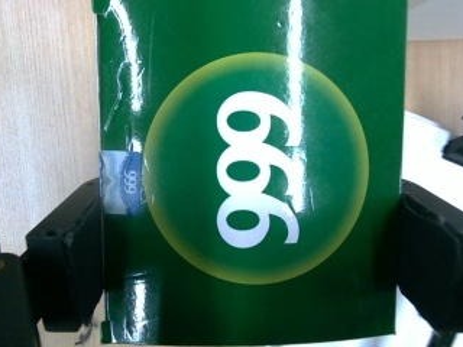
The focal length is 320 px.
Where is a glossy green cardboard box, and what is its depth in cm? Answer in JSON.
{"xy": [252, 84], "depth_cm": 6.2}
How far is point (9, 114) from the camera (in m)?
0.191
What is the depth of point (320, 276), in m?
0.069
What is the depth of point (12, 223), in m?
0.199
